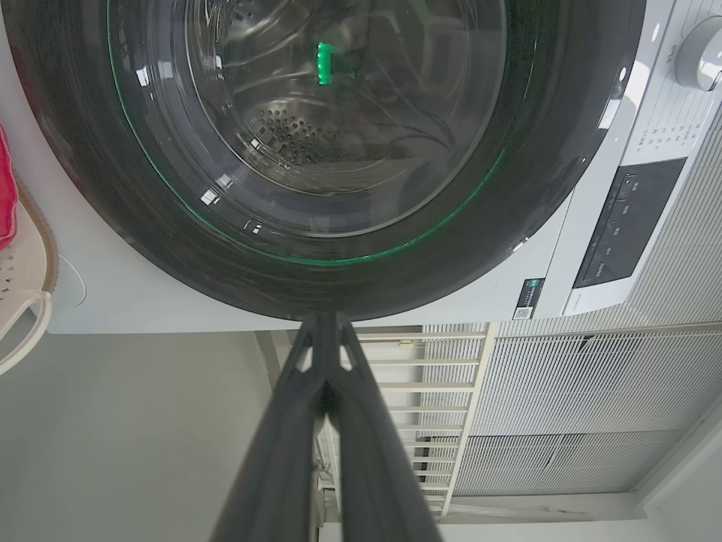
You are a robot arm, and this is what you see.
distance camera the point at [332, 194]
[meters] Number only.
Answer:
0.378
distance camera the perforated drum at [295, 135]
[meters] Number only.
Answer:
0.359
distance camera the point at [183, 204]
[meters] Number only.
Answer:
0.332
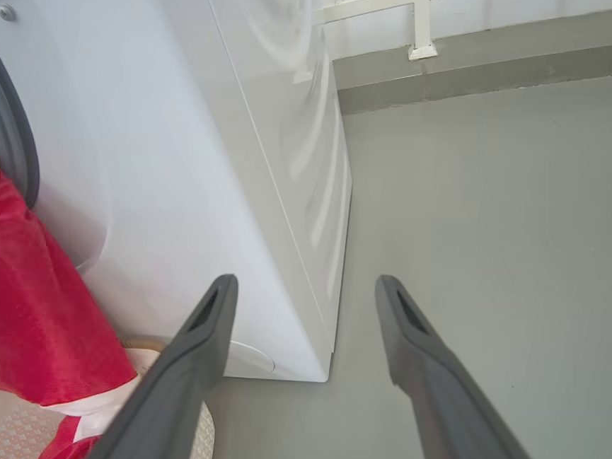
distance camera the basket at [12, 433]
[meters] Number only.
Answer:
0.395
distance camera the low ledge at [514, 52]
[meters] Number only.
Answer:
0.817
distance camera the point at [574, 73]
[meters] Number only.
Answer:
0.791
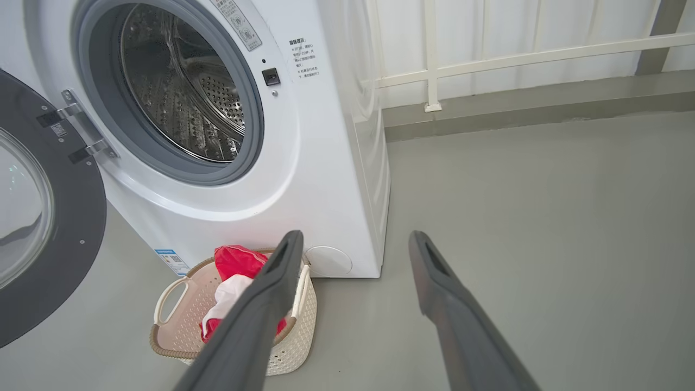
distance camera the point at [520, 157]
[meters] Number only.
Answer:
0.856
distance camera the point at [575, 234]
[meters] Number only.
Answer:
0.572
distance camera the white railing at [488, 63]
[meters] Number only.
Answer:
1.056
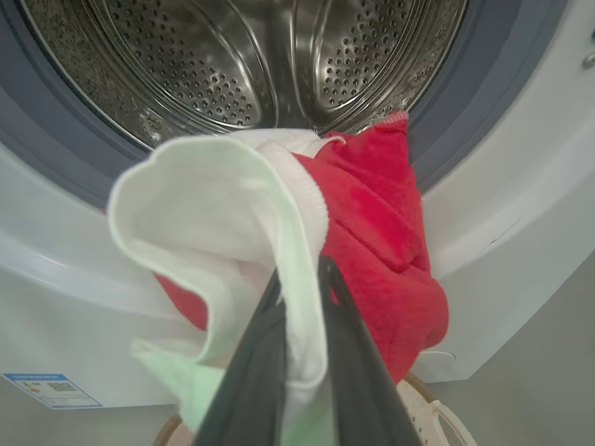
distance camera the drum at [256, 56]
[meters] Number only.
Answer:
0.450
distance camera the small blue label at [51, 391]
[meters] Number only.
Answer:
0.353
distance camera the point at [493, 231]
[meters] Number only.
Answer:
0.221
